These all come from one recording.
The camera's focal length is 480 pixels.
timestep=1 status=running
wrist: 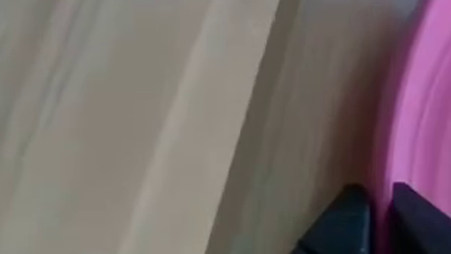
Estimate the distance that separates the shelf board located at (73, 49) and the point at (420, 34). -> approx. 17.0 cm
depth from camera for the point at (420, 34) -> approx. 10.6 cm
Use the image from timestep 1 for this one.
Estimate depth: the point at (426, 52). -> approx. 11.4 cm
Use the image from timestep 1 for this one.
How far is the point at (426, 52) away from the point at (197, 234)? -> approx. 17.0 cm
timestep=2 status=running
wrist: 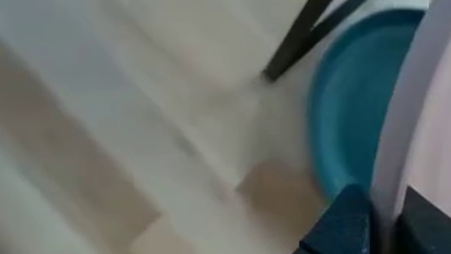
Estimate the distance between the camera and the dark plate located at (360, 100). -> approx. 36.0 cm
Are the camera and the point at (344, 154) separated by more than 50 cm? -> no
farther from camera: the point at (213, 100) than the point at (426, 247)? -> yes
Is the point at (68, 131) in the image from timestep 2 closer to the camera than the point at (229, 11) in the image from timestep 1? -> no
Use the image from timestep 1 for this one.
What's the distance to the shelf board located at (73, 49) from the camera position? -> approx. 23.3 cm
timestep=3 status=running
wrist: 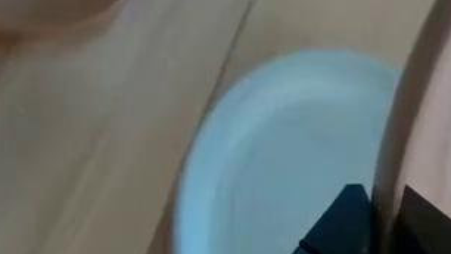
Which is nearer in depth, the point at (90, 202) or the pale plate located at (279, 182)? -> the pale plate located at (279, 182)
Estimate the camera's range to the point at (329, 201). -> approx. 25.2 cm
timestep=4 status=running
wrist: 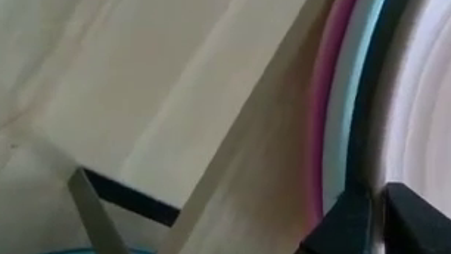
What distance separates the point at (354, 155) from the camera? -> approx. 11.5 cm
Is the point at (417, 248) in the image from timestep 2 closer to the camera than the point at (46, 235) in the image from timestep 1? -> yes
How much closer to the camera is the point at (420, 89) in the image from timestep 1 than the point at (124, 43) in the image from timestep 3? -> 30.8 cm
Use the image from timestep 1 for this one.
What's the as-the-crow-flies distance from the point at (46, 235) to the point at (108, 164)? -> approx. 3.8 cm
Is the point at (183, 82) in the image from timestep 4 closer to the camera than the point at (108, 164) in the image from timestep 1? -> no
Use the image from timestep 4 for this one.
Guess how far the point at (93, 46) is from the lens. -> approx. 25.9 cm
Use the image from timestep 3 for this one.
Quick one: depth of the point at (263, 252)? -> approx. 22.8 cm
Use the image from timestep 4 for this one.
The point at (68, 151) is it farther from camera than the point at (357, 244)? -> yes
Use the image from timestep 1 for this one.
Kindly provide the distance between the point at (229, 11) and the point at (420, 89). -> approx. 16.8 cm
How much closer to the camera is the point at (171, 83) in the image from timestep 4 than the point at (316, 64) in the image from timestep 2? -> 9.0 cm
